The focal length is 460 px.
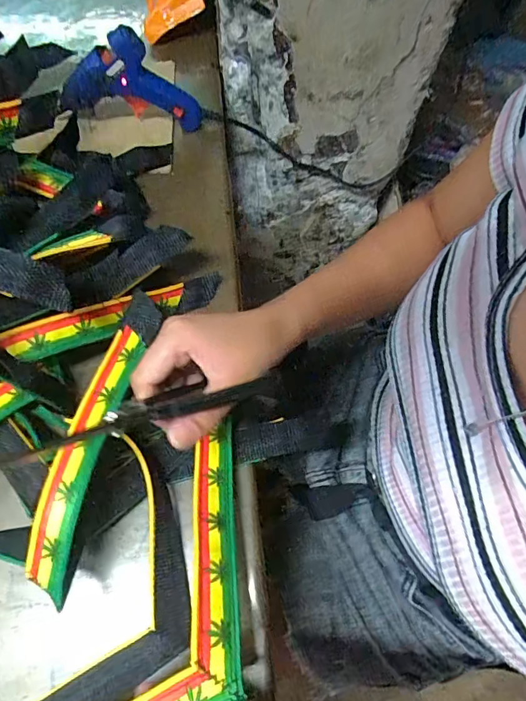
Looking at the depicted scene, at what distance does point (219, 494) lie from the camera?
12.00 inches

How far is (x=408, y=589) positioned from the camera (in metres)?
0.42

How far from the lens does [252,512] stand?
13.29 inches

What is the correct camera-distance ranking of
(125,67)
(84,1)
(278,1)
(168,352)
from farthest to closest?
1. (84,1)
2. (125,67)
3. (278,1)
4. (168,352)

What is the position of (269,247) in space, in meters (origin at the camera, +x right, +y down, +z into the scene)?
(0.010, -0.153, 0.676)

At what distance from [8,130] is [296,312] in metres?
0.26

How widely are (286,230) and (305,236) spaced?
0.03m

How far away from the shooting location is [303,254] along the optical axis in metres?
0.70

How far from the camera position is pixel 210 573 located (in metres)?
0.26

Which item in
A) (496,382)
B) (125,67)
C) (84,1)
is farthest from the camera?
(84,1)

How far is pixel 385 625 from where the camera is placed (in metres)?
0.42

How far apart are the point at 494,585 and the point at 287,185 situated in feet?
1.54

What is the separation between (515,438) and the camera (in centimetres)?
21.0

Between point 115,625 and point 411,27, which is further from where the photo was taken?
point 411,27

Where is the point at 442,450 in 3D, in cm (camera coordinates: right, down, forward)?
(9.8, 5.4, 25.0)

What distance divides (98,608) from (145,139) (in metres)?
0.41

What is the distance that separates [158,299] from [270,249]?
344 millimetres

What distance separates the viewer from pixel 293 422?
0.34 metres

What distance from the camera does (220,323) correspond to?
0.983ft

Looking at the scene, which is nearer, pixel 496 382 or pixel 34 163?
pixel 496 382

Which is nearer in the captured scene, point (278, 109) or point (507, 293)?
point (507, 293)

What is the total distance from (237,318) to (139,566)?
177 millimetres

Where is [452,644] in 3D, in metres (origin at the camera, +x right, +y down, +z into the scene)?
(0.169, 0.263, 0.409)
